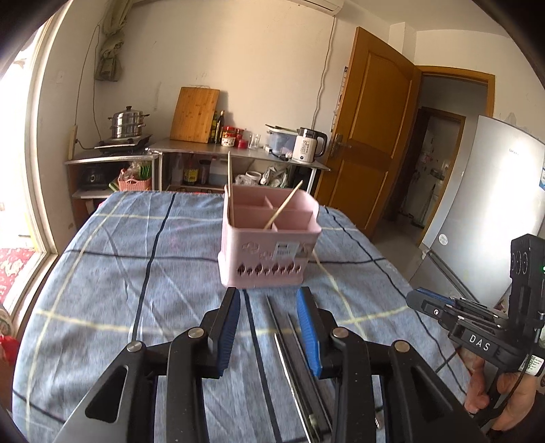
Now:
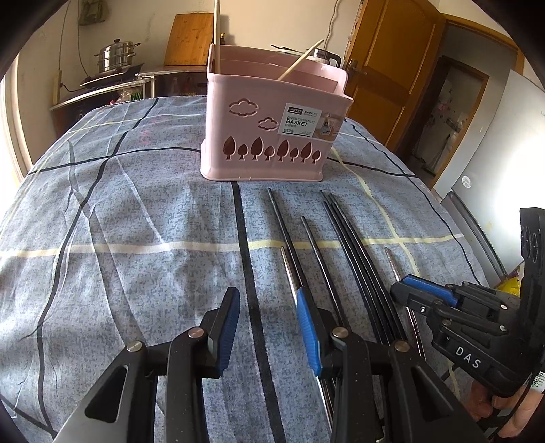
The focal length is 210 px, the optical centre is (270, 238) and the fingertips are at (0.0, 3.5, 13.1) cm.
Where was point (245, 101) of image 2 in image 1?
[251, 243]
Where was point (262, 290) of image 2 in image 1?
[264, 356]
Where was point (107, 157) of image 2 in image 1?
[148, 258]
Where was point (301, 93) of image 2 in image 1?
[286, 235]
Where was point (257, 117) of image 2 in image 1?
[258, 251]
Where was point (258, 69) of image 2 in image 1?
[258, 213]
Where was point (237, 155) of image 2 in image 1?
[246, 273]
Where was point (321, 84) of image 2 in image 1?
[301, 217]
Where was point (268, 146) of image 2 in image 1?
[265, 267]
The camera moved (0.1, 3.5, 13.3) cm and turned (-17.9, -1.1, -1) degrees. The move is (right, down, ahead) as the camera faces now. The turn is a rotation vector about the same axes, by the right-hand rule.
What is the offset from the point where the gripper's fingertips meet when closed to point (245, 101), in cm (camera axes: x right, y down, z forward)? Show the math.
In image 1: (251, 243)
Lens distortion: too large to triangulate
Depth by eye ~ 15.3 cm
Right of the camera ~ -2.2 cm
Down from the camera ~ -11.9 cm
Offset = (right, down, depth) - fingertips = (-2.2, -11.9, 15.3) - (0.0, 3.5, 13.1) = (-2.2, -15.4, 2.2) cm
Between the fingers? no
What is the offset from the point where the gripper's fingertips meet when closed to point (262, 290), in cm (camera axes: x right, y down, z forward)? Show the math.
In image 1: (264, 356)
Lens distortion: too large to triangulate
Depth by eye ~ 13.9 cm
Right of the camera = (x - centre x) * depth / focal length = (262 - 270) * 13.9 / 210 = -0.5 cm
Down from the camera = (y - centre y) * depth / focal length = (290 - 238) * 13.9 / 210 = 3.4 cm
Offset = (right, down, depth) - fingertips = (-0.5, 3.4, 13.9) - (0.0, 3.5, 13.1) = (-0.5, -0.1, 0.8) cm
Between the fingers? maybe
